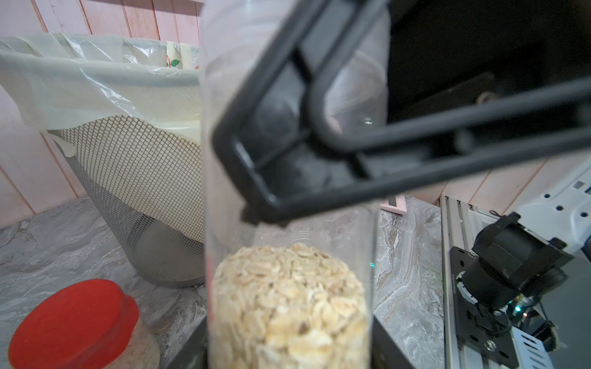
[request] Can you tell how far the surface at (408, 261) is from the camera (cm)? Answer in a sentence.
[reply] In this image, the depth of the surface at (408, 261) is roughly 41.6 cm.
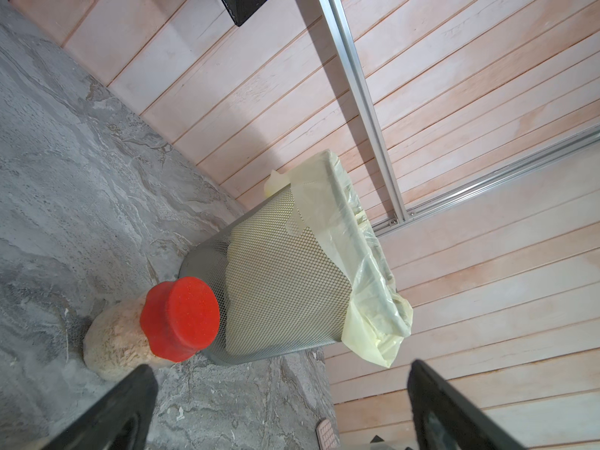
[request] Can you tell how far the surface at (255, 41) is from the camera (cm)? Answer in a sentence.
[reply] In this image, the depth of the surface at (255, 41) is roughly 45.5 cm.
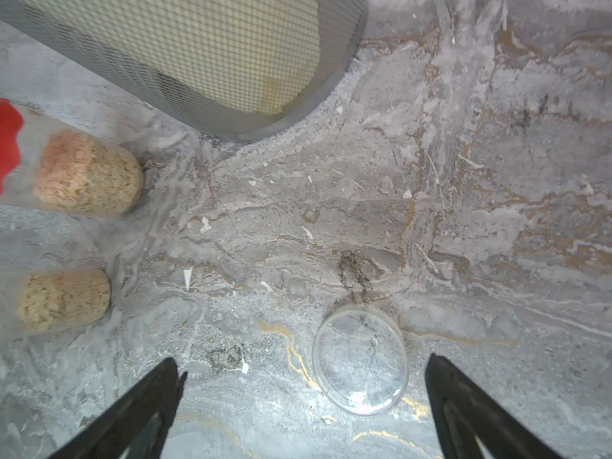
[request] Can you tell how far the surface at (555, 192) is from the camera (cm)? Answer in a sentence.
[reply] In this image, the depth of the surface at (555, 192) is roughly 16.4 cm.
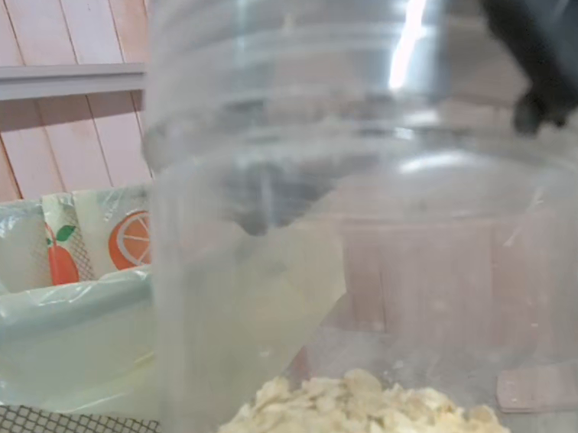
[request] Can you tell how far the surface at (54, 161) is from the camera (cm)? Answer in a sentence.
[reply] In this image, the depth of the surface at (54, 161) is roughly 68.9 cm.
